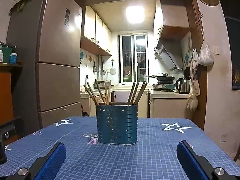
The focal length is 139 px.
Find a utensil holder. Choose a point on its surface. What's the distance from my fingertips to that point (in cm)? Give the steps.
Where the fingertips would meet: pixel (121, 140), depth ~ 12.9 cm
Utensil holder: pixel (116, 124), depth ~ 46.3 cm
Ahead = object depth - fingertip depth = 46.3 - 12.9 = 33.4 cm
Right of the fingertips ~ -1.3 cm
Down from the fingertips ~ 3.9 cm
Straight-line distance = sqrt(ahead**2 + right**2 + down**2) = sqrt(33.4**2 + (-1.3)**2 + 3.9**2) = 33.7 cm
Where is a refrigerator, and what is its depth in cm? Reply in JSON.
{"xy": [53, 56], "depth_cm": 94.1}
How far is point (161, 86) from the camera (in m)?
2.130
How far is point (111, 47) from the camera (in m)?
3.432
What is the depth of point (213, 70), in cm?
119.2
